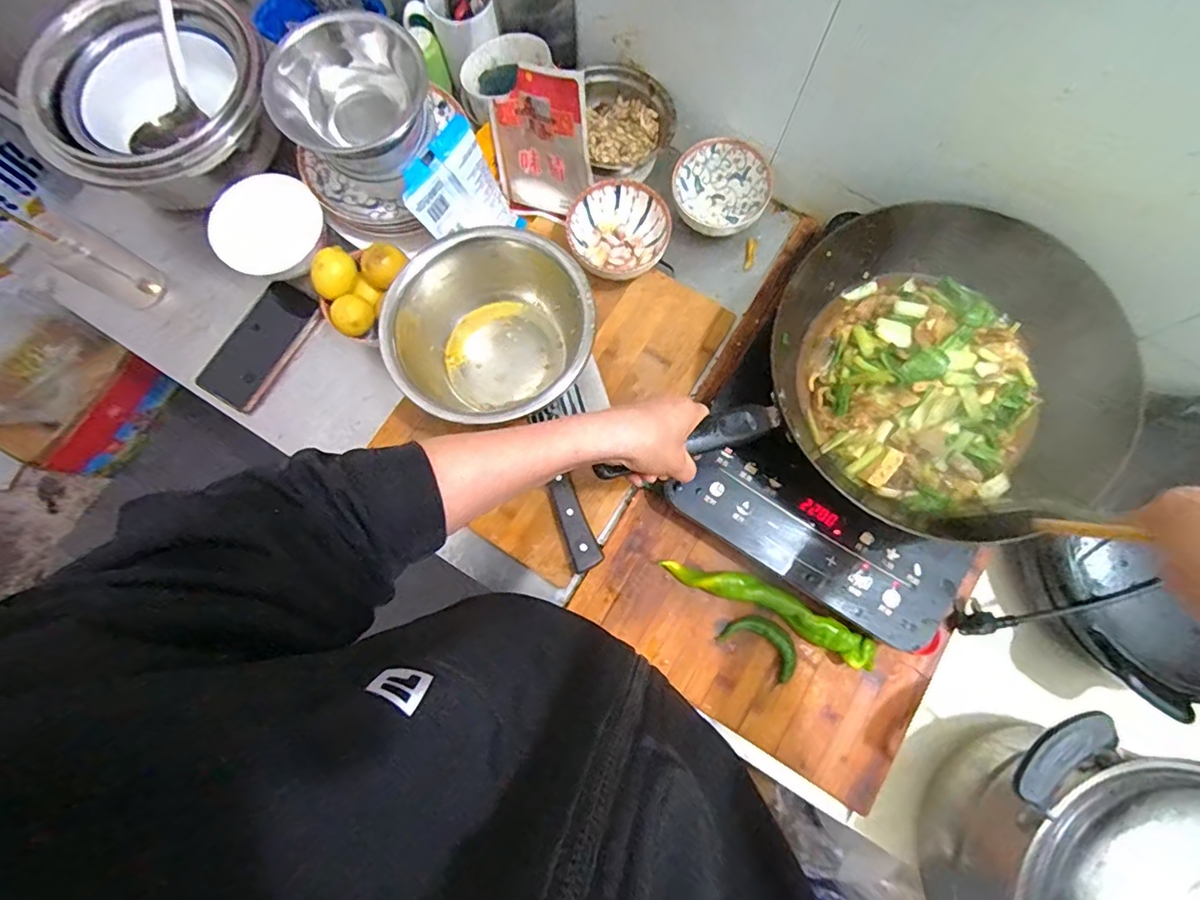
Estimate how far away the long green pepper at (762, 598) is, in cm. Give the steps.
Edges: (664, 560), (874, 665)
Real size ≈ 24.6 cm
Apparent size = √((874 - 664)² + (665 - 560)²) = 235 px
Focal length ≈ 540 px
Distance = focal length × real size / apparent size = 540 × 24.6 / 235 = 56.5 cm
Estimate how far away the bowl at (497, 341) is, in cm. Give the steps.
Edges: (378, 325), (595, 325)
Real size ≈ 23.8 cm
Apparent size = 595 - 378 = 217 px
Distance = focal length × real size / apparent size = 540 × 23.8 / 217 = 59.2 cm
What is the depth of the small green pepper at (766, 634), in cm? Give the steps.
Edges: (723, 625), (794, 673)
Real size ≈ 9.0 cm
Apparent size = √((794 - 723)² + (673 - 625)²) = 86 px
Distance = focal length × real size / apparent size = 540 × 9.0 / 86 = 56.5 cm
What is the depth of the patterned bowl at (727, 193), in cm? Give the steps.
Edges: (671, 187), (772, 187)
Real size ≈ 12.6 cm
Apparent size = 772 - 671 = 101 px
Distance = focal length × real size / apparent size = 540 × 12.6 / 101 = 67.4 cm
